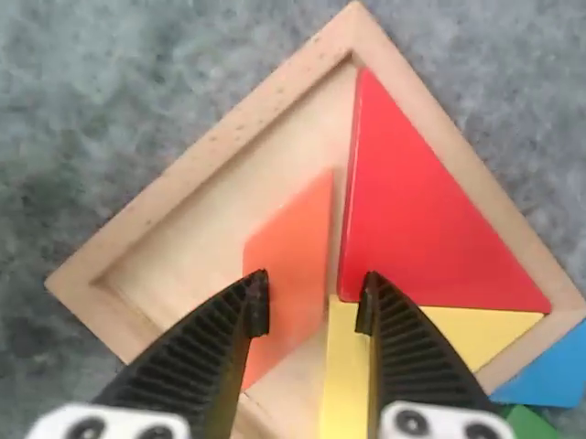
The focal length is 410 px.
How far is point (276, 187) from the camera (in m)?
0.129
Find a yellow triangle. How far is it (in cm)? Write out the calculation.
Pixel: (479, 333)
Edge pixels: (478, 369), (482, 310)
Size in the image = √((482 − 478)² + (369 − 310)²) = 59 px
Real size ≈ 2.0 cm
Depth = focal length × real size / size in the image = 410 × 2.0 / 59 = 13.9 cm
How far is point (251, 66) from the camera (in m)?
0.124
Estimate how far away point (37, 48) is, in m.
0.121
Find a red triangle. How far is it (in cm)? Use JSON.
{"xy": [414, 229], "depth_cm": 12.8}
